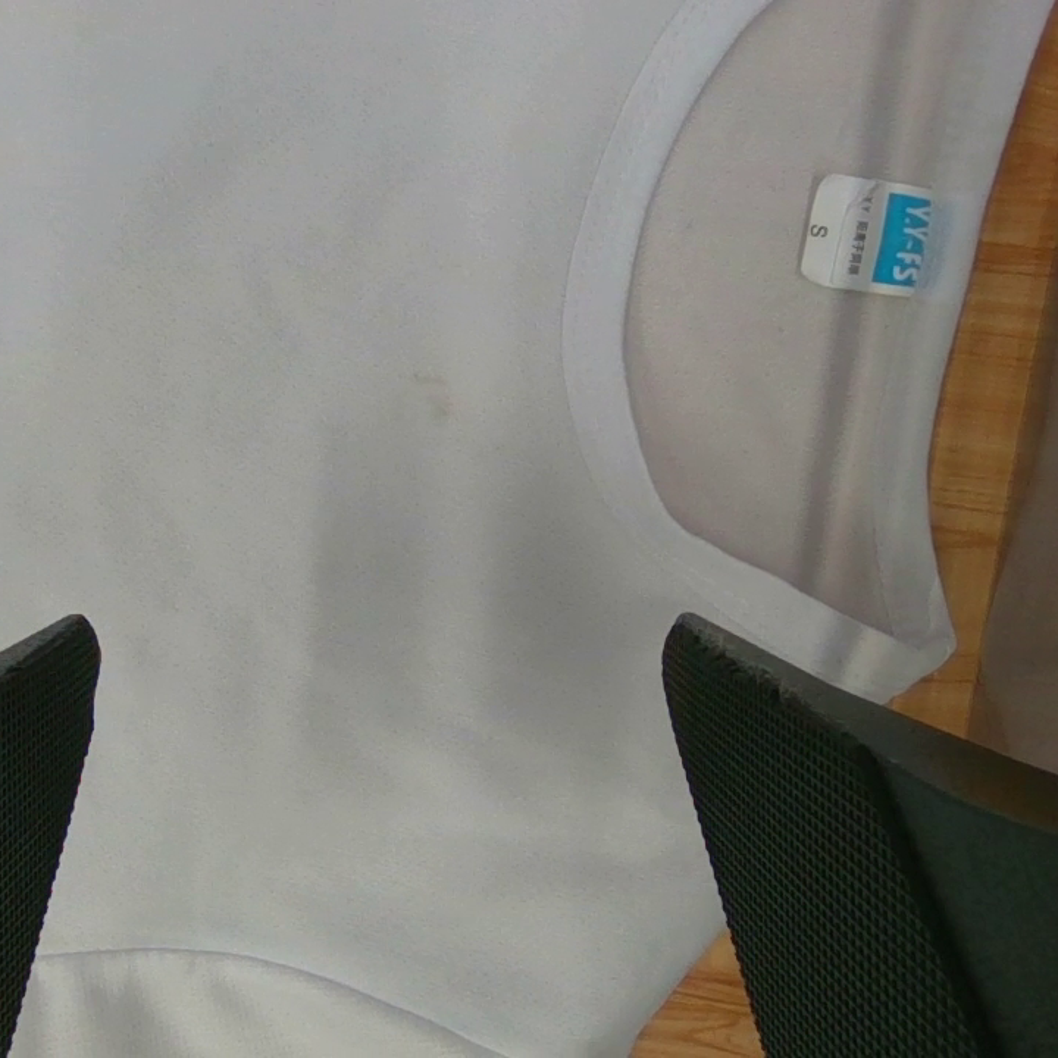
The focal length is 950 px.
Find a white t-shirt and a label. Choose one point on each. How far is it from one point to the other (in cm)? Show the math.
White t-shirt: pixel (222, 325), depth ≈ 22.9 cm
Label: pixel (869, 218), depth ≈ 21.8 cm
Offset in the image plane ≈ 15.3 cm
Depth offset = 22.9 - 21.8 = 1.1 cm
Total distance = sqrt(offset in the image plane^2 + depth offset^2) = sqrt(15.3^2 + 1.1^2) = 15.3 cm
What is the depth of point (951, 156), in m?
0.216
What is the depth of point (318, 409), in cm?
22.9
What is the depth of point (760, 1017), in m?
0.116
